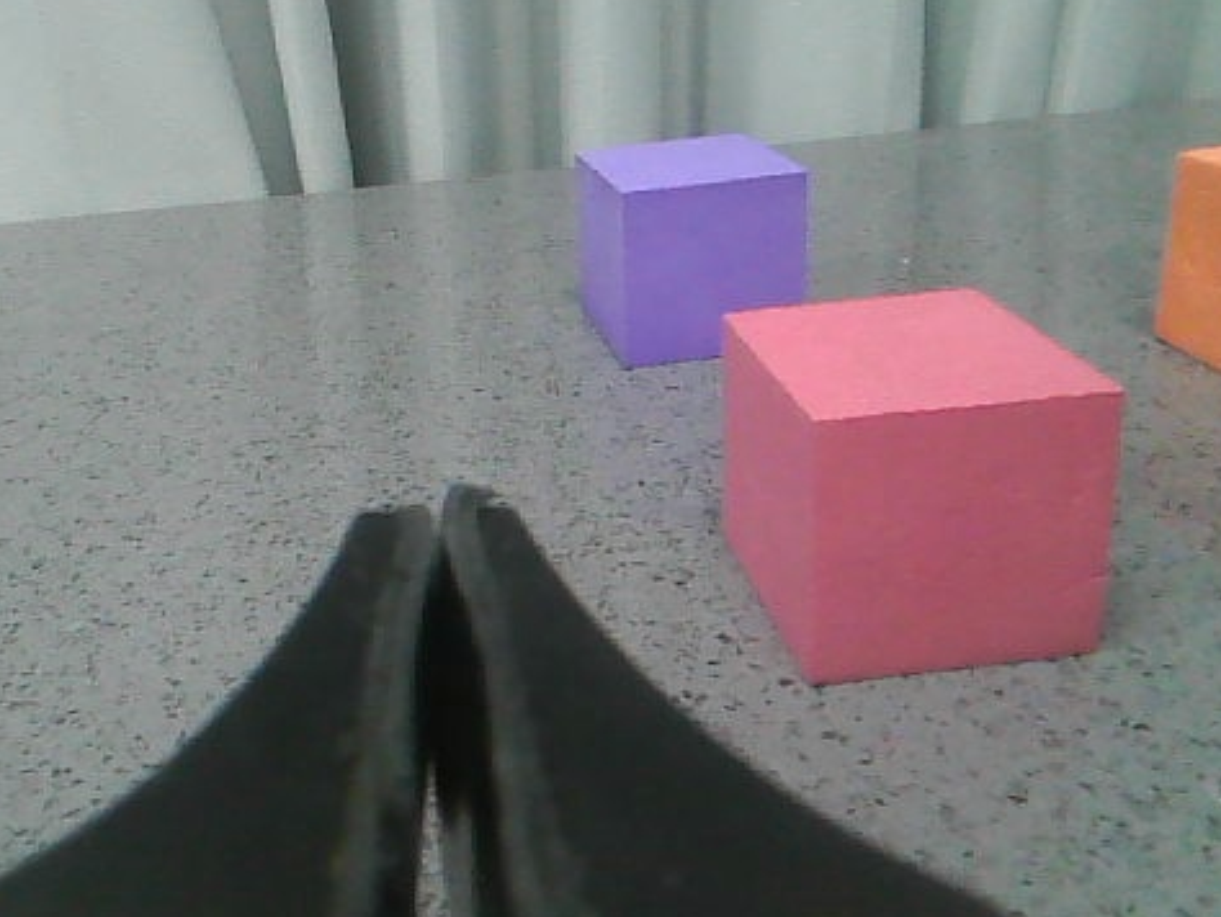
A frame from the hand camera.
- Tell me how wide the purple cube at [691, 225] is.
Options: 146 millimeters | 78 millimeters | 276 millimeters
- 78 millimeters
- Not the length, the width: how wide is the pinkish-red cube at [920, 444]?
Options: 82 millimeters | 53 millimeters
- 82 millimeters
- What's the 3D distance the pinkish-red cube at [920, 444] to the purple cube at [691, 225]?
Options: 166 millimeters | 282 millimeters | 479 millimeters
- 166 millimeters
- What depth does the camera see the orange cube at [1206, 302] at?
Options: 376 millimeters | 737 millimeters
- 376 millimeters
